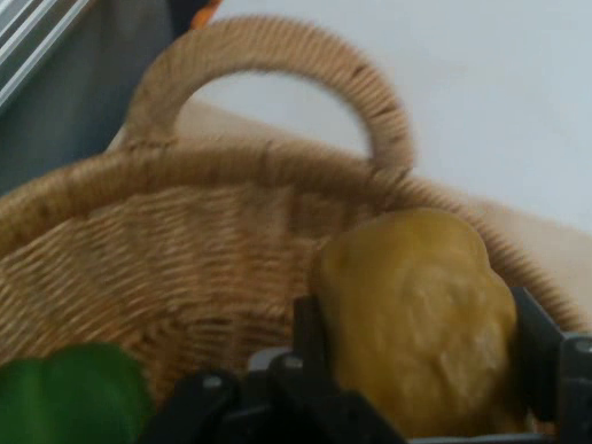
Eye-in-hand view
From the camera's point of view, is the point at x=491, y=427 more than 7 centimetres away? Return JSON. -> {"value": true}
Which one's nearer, the yellow vegetable located at x=411, y=316 or the point at x=381, y=96? Return JSON. -> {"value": "yellow vegetable located at x=411, y=316"}
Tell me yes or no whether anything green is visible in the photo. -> Yes, there is something green at the lower left.
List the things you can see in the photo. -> Wicker basket, yellow pepper, green pepper, black gripper
Estimate the distance between the camera and the point at x=410, y=395. Answer in cm. Round it. Return JSON. -> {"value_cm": 15}
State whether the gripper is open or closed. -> Partly open, around the yellow item
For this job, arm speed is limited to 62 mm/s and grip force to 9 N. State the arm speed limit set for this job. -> The arm speed limit is 62 mm/s.
